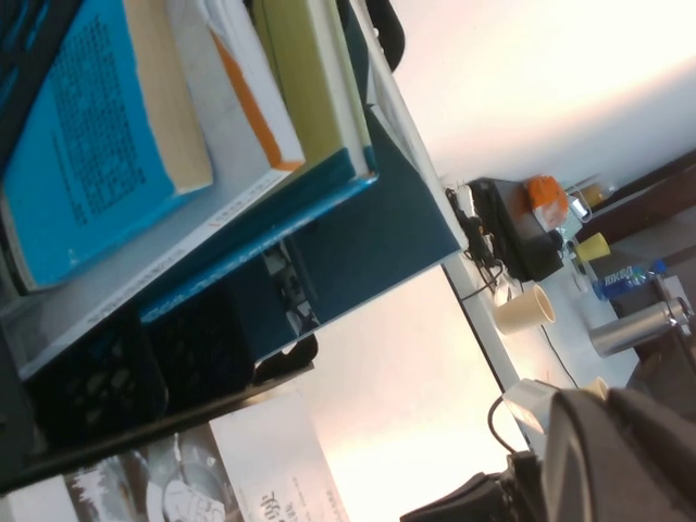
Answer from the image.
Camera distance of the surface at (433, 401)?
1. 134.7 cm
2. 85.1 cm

2.

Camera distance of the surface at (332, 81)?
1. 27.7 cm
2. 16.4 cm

1.

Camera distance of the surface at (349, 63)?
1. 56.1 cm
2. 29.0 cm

2.

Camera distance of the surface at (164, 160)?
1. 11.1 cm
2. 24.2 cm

2.

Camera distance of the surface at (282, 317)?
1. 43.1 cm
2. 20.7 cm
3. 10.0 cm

1.

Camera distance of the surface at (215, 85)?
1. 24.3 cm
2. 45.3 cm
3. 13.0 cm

1.

